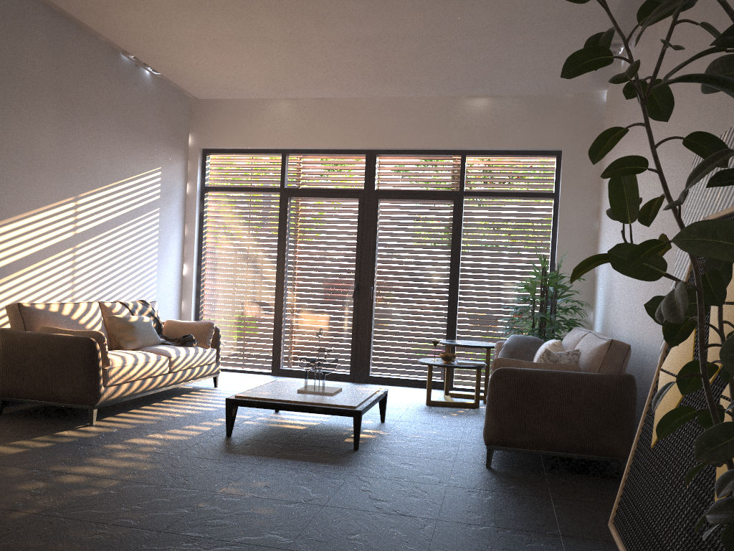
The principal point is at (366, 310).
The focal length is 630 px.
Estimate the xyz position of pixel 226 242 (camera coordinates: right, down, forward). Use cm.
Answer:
(-186, -90, 839)

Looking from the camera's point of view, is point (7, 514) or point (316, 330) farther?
point (316, 330)

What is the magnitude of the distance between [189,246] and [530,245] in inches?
171

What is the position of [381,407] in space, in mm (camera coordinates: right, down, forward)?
(130, 858, 5597)

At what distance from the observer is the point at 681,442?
2.59 meters

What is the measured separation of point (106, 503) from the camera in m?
3.23

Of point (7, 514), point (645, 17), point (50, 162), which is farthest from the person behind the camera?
point (50, 162)

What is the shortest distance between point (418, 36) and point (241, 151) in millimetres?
3364

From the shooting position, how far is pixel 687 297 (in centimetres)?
136

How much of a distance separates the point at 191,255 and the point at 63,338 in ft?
11.6

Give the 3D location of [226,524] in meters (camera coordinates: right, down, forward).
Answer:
(-0.67, 1.02, 3.03)

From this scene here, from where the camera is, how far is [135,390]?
540 centimetres

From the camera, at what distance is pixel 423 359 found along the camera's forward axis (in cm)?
687

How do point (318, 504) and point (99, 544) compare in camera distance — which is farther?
point (318, 504)

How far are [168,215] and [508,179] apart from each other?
4197 millimetres

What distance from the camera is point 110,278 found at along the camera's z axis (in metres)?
6.79

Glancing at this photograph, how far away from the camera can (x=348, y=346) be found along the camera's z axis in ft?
26.5

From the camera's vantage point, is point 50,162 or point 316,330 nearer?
point 50,162

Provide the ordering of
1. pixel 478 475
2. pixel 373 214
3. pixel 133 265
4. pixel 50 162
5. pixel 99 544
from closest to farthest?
pixel 99 544 → pixel 478 475 → pixel 50 162 → pixel 133 265 → pixel 373 214

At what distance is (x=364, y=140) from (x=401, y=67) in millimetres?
1489

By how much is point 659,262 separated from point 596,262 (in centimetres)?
23

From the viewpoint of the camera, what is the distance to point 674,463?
2598 millimetres

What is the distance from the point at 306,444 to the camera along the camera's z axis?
4669 millimetres
